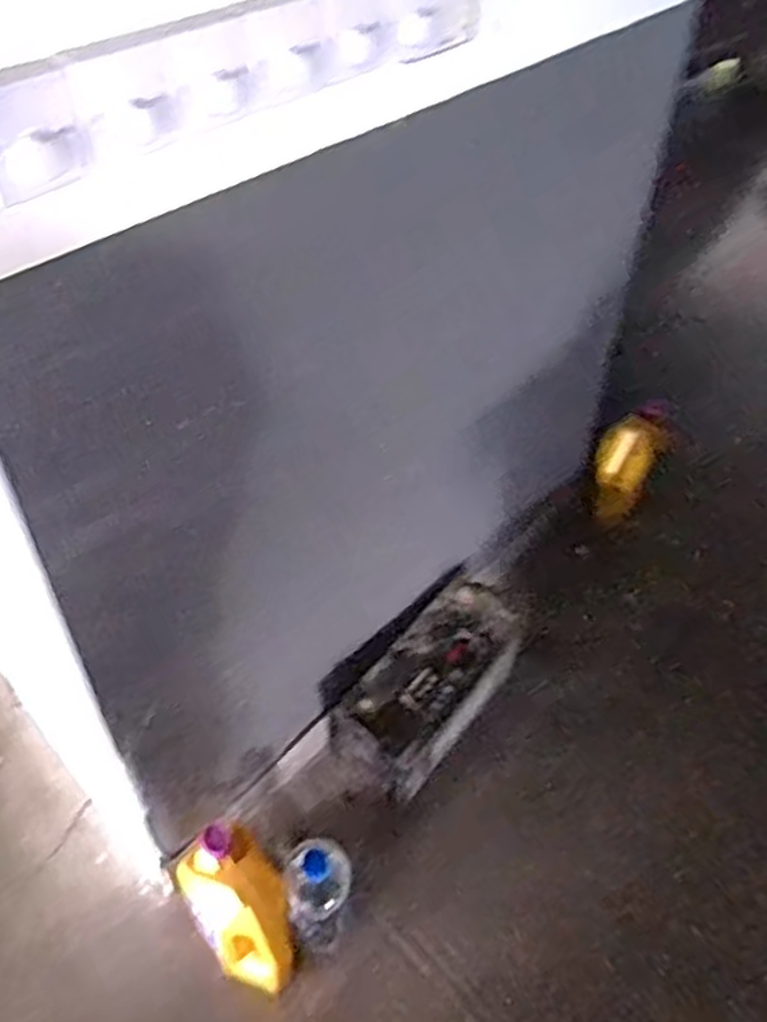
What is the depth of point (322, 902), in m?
1.235
